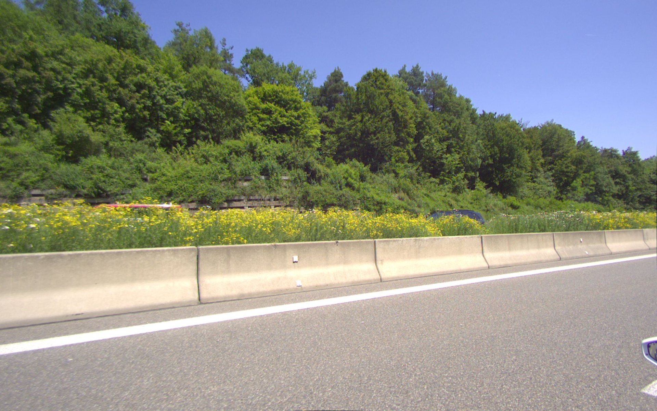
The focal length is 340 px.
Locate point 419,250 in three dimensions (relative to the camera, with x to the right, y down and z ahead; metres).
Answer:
(2.04, 0.95, 7.74)

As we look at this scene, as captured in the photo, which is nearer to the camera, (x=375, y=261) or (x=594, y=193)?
(x=375, y=261)

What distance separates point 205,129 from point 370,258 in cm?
3391

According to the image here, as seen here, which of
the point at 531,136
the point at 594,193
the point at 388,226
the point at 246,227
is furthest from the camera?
the point at 594,193

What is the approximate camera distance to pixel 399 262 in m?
7.36

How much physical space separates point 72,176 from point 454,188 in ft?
152

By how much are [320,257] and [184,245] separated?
2415 mm

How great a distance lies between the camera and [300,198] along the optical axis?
3151 centimetres

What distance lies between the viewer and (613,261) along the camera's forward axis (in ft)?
31.5

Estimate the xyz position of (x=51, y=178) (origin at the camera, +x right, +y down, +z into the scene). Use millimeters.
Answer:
(-18676, -1891, 22548)

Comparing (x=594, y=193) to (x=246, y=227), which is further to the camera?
(x=594, y=193)

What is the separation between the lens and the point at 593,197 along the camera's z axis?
7528 centimetres

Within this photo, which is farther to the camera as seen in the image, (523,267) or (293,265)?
(523,267)

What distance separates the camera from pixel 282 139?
40098mm

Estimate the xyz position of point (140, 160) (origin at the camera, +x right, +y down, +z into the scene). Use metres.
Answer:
(-14.55, -3.51, 25.70)

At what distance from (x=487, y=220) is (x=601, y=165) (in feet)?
265

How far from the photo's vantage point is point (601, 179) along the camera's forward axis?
71.7m

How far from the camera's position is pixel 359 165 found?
1510 inches

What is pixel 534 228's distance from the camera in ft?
37.8

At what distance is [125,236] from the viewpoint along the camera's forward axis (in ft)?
17.1

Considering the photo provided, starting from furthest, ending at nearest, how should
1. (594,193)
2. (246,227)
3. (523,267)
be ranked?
(594,193), (523,267), (246,227)

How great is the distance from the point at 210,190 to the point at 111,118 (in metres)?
10.5

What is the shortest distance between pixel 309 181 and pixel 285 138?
4.73m
